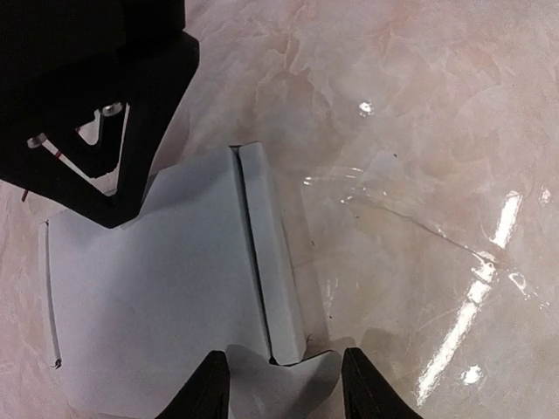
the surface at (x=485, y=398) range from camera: 0.093 meters
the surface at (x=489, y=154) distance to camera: 0.112 meters
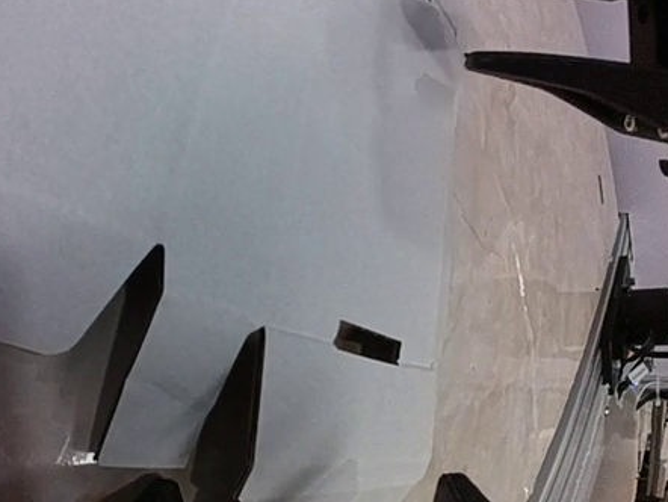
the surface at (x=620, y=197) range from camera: 0.680 meters
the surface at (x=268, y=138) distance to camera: 0.122 meters
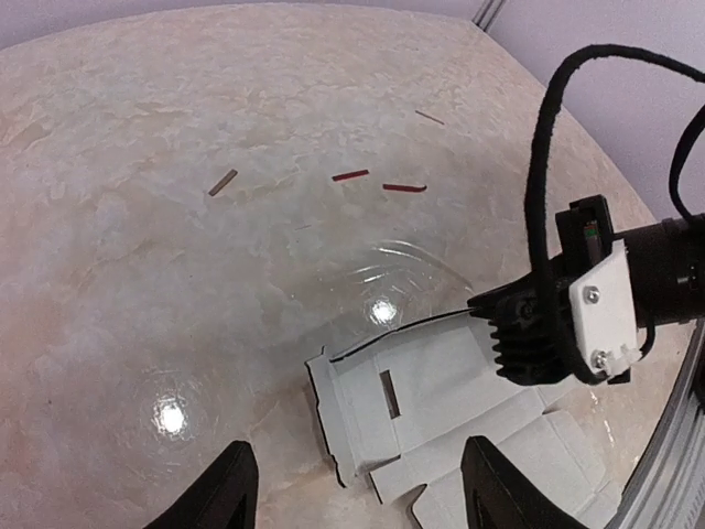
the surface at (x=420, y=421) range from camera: 0.232 meters
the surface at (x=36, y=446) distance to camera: 0.148 meters
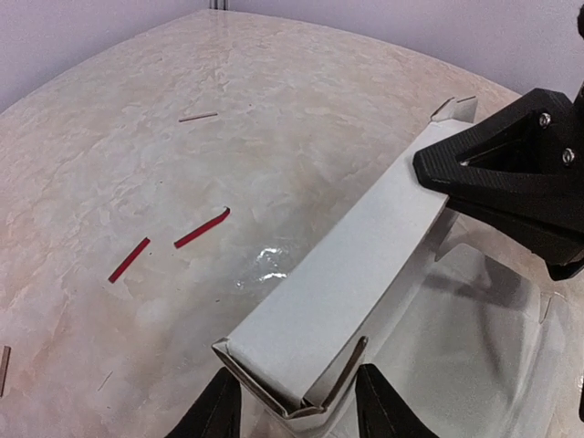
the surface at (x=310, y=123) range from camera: 0.277 meters
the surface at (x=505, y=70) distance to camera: 0.458 meters
